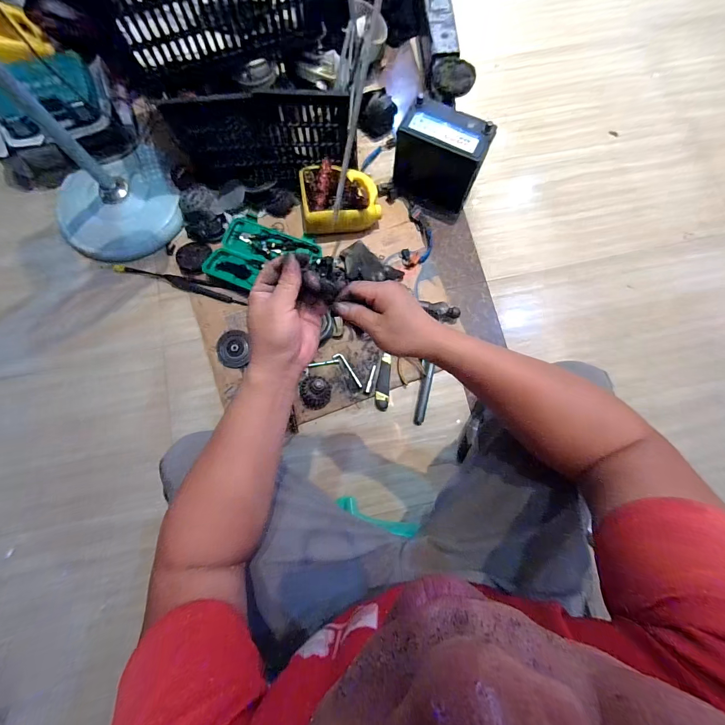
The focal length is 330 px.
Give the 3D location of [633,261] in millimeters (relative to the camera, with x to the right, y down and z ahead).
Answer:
(807, -300, 972)

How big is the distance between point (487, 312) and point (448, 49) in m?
0.846

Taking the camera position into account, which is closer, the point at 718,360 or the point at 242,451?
the point at 242,451

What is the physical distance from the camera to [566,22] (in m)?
1.286

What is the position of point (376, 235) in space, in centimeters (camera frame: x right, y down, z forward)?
(4.4, -38.7, 99.7)

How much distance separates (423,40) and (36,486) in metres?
1.847

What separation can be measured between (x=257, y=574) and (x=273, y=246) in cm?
83.6

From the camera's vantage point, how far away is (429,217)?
1.015m

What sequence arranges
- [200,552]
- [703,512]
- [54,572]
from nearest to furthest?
[703,512] → [200,552] → [54,572]

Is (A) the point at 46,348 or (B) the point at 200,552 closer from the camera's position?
(B) the point at 200,552

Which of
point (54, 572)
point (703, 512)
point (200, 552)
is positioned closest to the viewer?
point (703, 512)

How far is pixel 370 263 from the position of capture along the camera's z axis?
94.2 cm

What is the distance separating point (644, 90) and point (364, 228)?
3.412 ft

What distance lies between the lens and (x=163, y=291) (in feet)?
3.221

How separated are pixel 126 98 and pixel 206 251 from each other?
2.086 feet

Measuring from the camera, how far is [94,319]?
0.938m

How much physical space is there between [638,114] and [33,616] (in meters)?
2.254

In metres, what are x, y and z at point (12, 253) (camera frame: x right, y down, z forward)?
(-1.124, -0.350, 1.050)

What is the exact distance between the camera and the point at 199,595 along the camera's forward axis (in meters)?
0.304

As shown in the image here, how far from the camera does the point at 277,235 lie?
3.166 ft

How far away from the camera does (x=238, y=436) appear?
32.6cm

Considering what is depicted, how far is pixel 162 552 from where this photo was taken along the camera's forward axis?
313mm
